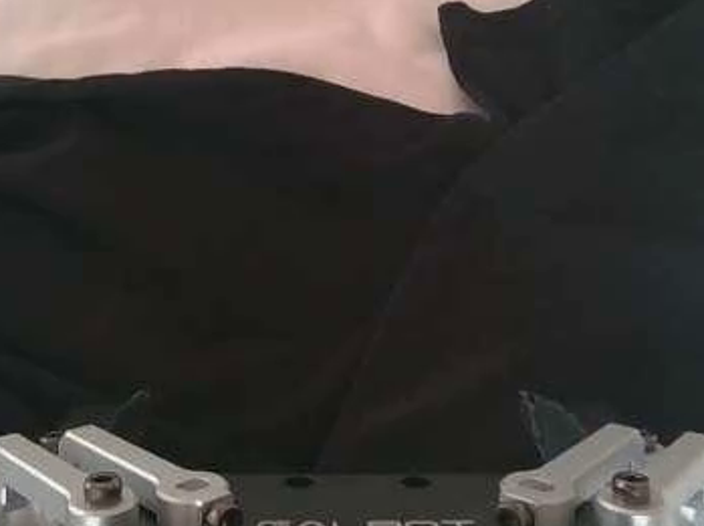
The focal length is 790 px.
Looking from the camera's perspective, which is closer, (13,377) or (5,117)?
(13,377)

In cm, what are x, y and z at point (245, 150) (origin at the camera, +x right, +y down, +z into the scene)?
(-3.6, -3.8, 26.4)

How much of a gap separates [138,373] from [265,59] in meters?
0.15

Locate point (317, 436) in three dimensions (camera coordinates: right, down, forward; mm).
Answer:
(-11, 52, 240)

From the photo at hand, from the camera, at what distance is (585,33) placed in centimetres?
32.2

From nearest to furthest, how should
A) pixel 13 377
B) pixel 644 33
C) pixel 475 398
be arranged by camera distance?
pixel 13 377, pixel 475 398, pixel 644 33

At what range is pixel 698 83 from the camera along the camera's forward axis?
30.2 cm

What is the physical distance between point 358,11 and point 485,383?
177 millimetres

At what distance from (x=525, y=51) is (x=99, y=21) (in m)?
0.18

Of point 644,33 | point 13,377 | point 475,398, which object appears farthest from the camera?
point 644,33

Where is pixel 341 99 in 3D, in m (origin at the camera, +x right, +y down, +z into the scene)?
(-0.004, -0.058, 0.278)

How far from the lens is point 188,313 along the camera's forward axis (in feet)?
0.82

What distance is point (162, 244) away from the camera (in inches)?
9.98

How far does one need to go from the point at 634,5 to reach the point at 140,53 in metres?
0.20

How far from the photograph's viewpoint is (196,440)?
0.23 m

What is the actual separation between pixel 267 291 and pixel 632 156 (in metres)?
0.14

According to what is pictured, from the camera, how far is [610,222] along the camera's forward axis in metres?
0.27

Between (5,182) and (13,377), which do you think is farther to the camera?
(5,182)

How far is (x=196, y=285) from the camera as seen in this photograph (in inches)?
9.94

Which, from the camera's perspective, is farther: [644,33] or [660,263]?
[644,33]

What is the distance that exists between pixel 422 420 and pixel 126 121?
0.449 ft

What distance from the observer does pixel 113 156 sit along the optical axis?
257 mm

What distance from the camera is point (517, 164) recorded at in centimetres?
28.5
